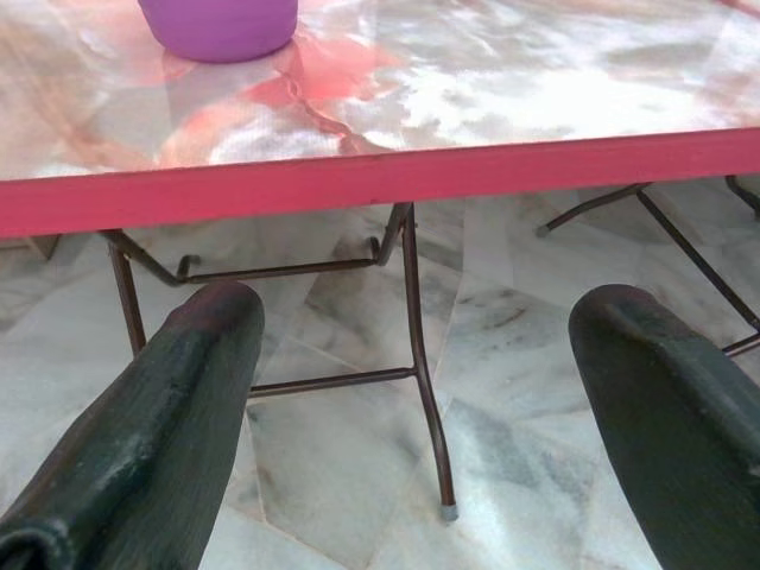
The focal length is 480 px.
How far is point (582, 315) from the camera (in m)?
0.10
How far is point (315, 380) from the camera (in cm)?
74.1
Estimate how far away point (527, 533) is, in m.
0.71
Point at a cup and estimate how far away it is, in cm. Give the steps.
Location: (220, 27)
Edges: (151, 32), (293, 32)
Size in pixels = 293 − 151 = 142 px
Actual size ≈ 5.4 cm
Depth = focal length × actual size ÷ size in pixels = 480 × 5.4 ÷ 142 = 18.3 cm
